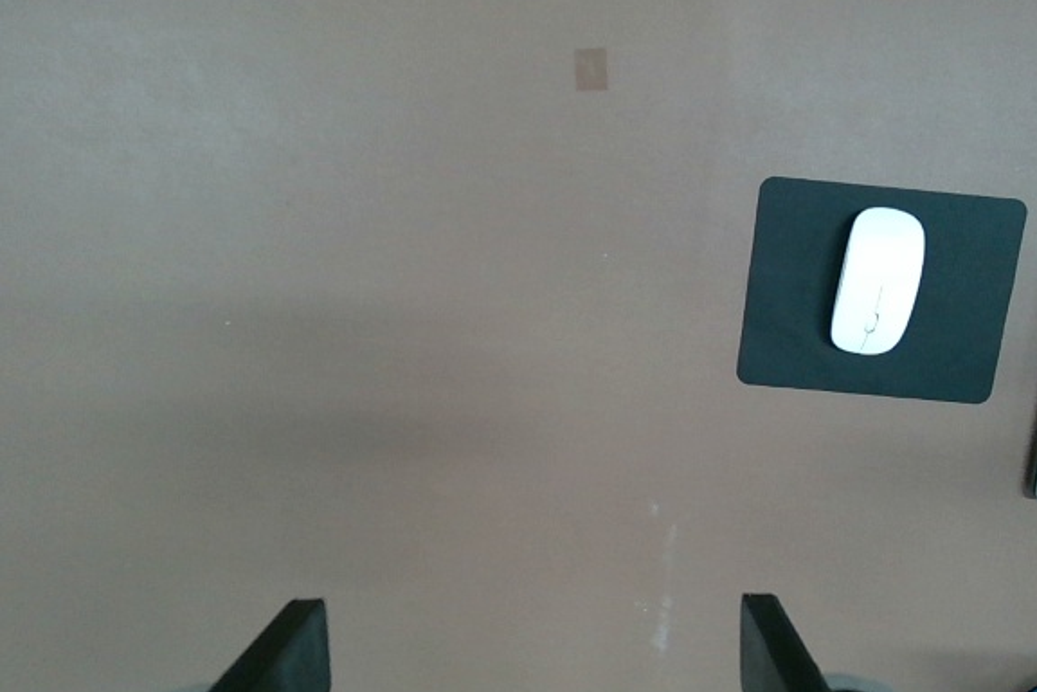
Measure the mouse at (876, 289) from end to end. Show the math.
Physical size ≈ 11.1 cm
Edge pixels: (864, 354), (893, 209)
Size in pixels = √((893 - 864)² + (354 - 209)²) = 148 px
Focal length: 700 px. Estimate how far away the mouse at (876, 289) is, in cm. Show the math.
Distance = focal length · physical size / size in pixels = 700 · 11.1 / 148 = 52.5 cm
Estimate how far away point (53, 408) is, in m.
0.573
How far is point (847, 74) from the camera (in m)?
0.515
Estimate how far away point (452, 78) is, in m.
0.519
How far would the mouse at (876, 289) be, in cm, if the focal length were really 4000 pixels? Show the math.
Distance = focal length · physical size / size in pixels = 4000 · 11.1 / 148 = 300.0 cm
